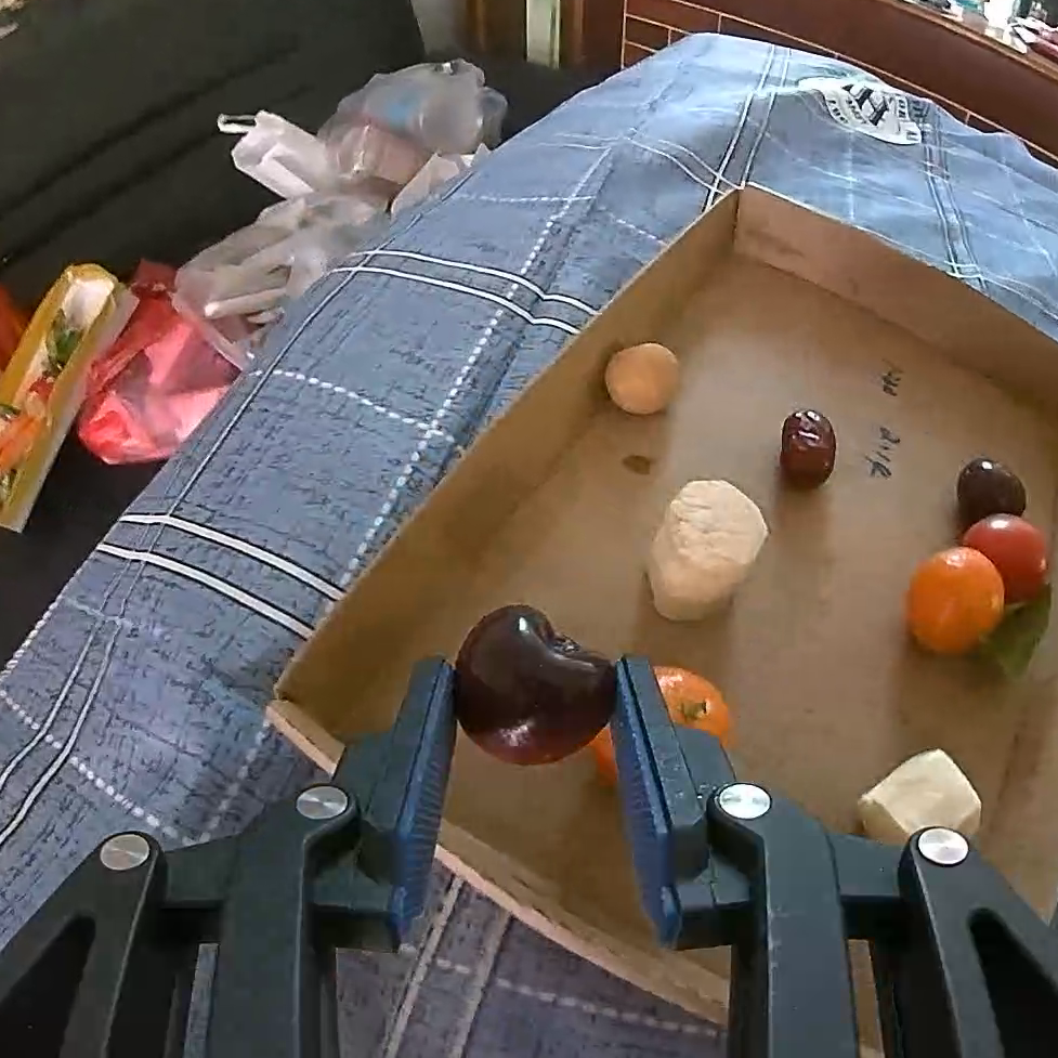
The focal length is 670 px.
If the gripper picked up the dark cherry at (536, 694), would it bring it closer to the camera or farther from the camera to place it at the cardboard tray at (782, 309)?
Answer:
farther
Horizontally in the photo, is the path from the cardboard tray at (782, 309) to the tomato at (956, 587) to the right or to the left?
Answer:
right
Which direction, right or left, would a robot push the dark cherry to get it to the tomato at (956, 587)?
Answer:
right
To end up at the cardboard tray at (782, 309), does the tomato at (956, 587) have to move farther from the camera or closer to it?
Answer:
farther
